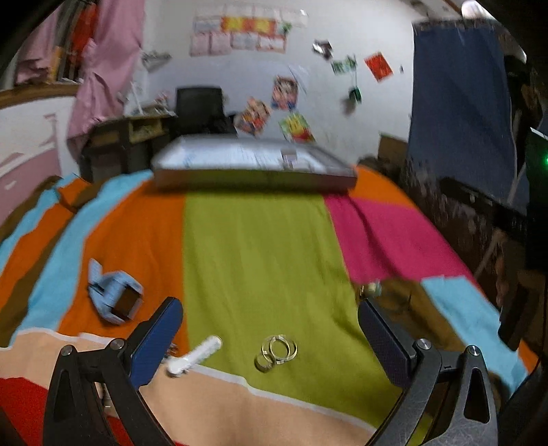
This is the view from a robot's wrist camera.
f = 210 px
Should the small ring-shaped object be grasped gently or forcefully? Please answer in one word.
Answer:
Gently
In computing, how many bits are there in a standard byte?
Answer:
Eight bits
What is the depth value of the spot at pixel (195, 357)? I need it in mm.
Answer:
156
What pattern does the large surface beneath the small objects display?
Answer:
It has wide, curved bands of several bright colours.
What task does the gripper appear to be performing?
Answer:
Picking up small objects
